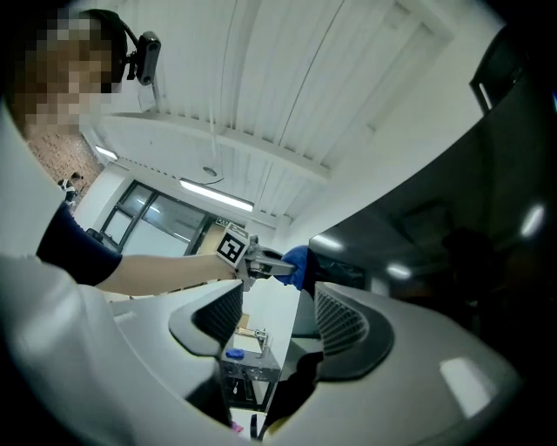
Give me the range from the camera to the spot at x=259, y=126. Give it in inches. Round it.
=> Its depth is about 49 in.
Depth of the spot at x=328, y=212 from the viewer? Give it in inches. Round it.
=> That's 50 in.
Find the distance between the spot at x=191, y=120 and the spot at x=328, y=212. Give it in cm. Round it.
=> I'd say 192 cm.
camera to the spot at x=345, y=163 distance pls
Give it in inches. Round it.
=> The camera is 48 in from the spot at x=345, y=163.
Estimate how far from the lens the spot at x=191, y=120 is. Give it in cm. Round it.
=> Roughly 119 cm from the viewpoint.
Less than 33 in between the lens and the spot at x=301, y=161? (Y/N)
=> N
